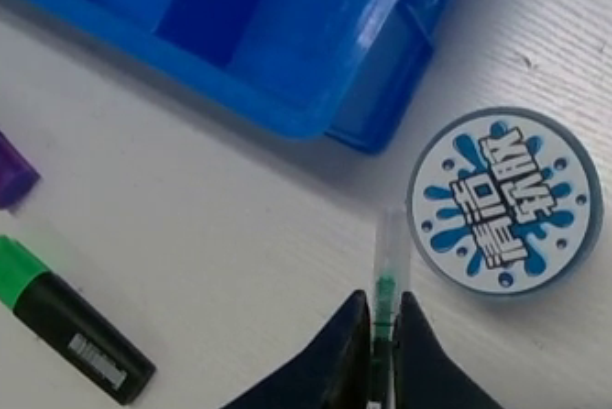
At which pixel can you see a green pen, and how far away, in millimetres? Answer 'can't see it' if you can't see it.
Answer:
(385, 250), 314 millimetres
